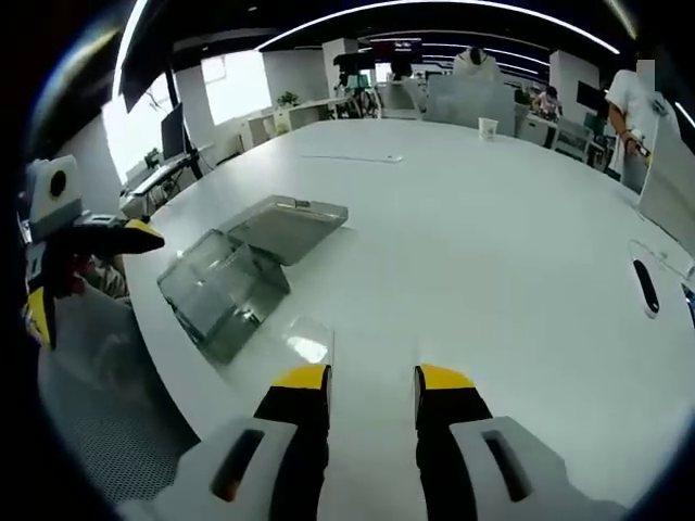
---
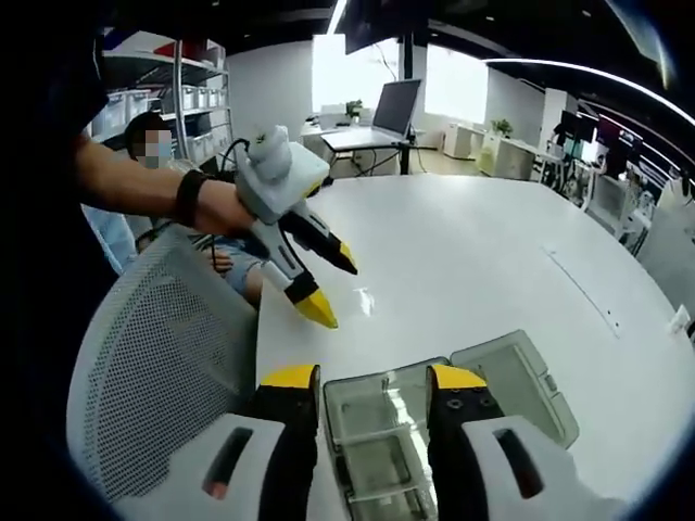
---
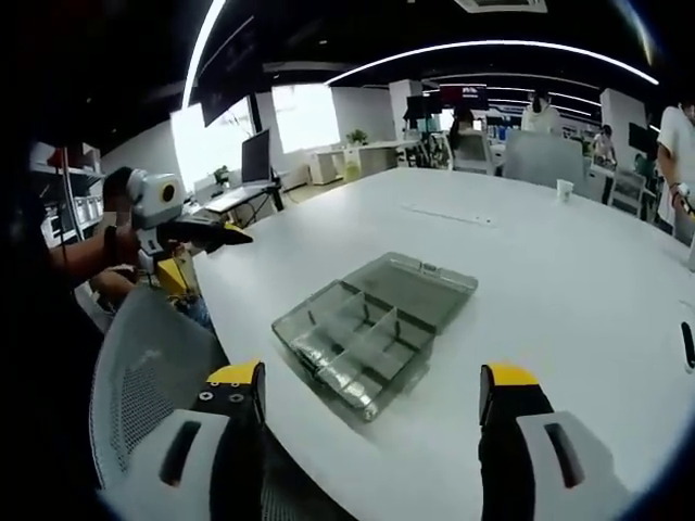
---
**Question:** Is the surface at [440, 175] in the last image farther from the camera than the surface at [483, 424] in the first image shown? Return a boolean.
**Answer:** True

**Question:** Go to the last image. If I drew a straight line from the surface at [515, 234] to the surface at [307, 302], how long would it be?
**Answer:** 46.2 centimetres.

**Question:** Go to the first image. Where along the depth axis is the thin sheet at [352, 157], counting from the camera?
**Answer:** 53.5 centimetres.

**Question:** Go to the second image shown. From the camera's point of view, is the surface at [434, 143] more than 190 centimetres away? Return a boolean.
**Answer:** True

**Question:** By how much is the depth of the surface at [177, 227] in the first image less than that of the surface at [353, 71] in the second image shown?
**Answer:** 263.6 centimetres.

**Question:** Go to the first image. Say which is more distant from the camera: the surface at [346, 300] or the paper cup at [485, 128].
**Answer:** The paper cup at [485, 128].

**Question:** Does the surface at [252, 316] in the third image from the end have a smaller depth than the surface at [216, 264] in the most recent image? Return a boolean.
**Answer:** True

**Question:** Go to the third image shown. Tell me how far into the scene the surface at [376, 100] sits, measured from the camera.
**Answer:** 527.9 centimetres.

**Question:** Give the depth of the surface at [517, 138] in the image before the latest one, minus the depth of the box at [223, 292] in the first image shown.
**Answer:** 393.4 centimetres.

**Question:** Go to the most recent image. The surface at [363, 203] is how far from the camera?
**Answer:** 76.7 centimetres.

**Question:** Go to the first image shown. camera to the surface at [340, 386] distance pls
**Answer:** 16.3 centimetres.

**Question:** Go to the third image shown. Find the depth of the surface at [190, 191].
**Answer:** 311.2 centimetres.

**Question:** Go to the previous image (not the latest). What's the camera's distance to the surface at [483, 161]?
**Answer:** 348.8 centimetres.

